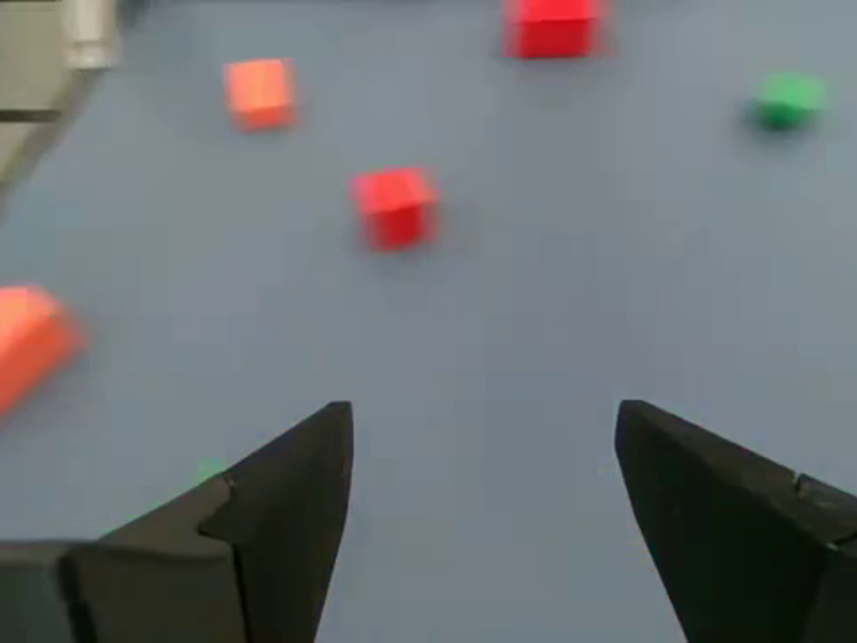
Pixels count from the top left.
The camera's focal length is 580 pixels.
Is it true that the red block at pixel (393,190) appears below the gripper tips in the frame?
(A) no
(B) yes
A
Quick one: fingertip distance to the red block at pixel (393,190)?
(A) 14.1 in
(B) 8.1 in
B
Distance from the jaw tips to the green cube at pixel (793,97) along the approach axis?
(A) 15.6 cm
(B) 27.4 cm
B
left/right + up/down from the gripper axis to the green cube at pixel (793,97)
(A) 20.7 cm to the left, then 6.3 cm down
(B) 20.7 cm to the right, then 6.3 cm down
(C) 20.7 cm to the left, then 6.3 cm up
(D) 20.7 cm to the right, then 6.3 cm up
D
